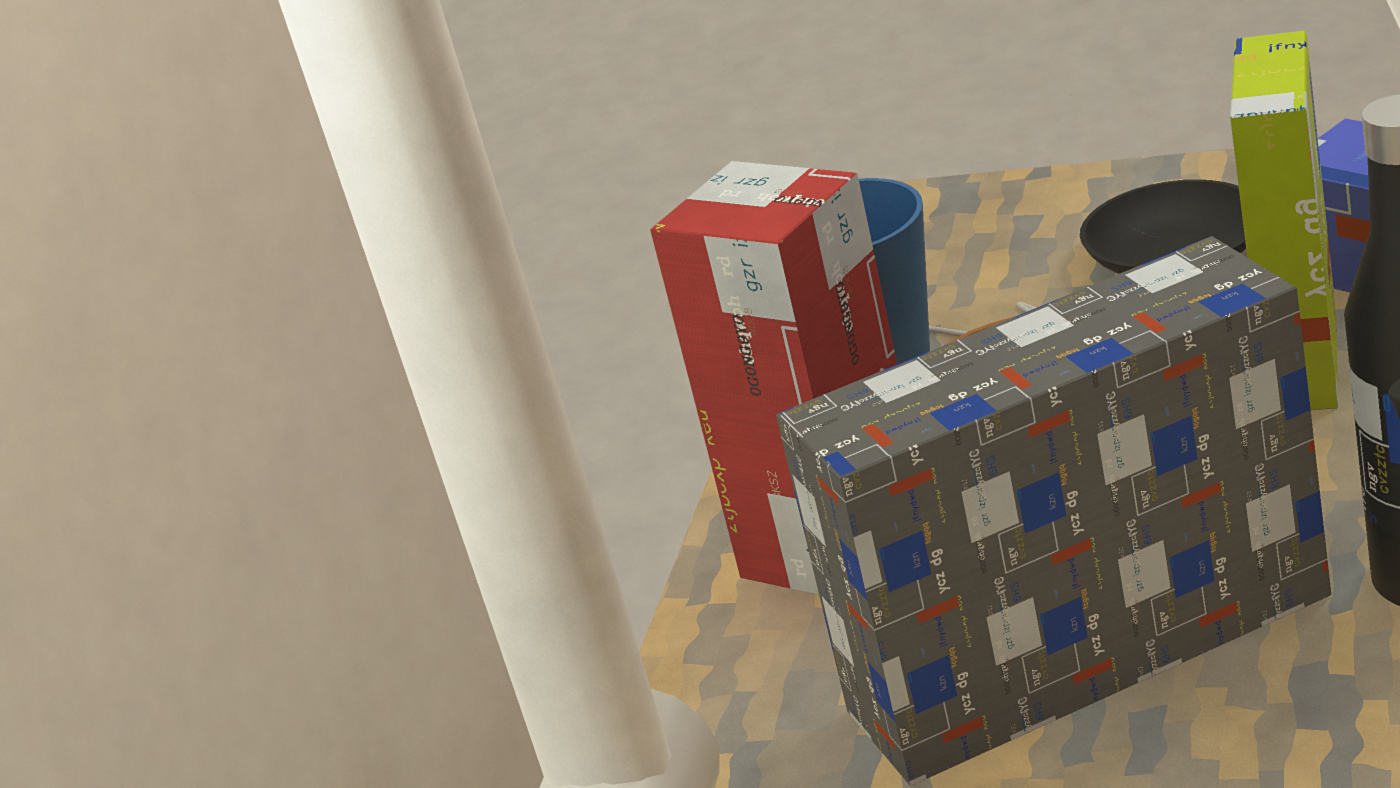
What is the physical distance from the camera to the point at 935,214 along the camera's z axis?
1.51 metres

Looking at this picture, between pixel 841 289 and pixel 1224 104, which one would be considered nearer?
pixel 841 289

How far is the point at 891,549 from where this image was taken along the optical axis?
99.6 cm

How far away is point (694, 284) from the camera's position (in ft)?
3.68

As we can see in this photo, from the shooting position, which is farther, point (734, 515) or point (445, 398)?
point (734, 515)

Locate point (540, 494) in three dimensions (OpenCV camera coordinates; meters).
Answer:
(-0.051, 0.032, 0.782)

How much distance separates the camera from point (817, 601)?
1.19m

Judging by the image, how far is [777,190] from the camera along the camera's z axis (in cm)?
112.4

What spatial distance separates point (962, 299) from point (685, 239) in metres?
0.34

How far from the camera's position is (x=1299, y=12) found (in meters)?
3.77

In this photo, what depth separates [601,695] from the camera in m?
0.82

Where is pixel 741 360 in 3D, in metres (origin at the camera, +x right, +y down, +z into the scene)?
(0.019, -0.016, 1.132)

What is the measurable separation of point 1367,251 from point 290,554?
68.5 cm

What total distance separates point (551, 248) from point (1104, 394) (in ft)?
8.75

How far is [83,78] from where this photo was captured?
1.25 metres

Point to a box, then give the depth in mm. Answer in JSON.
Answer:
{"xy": [770, 333], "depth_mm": 1111}

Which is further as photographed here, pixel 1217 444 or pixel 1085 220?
pixel 1085 220

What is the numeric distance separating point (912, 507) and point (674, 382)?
2.21m
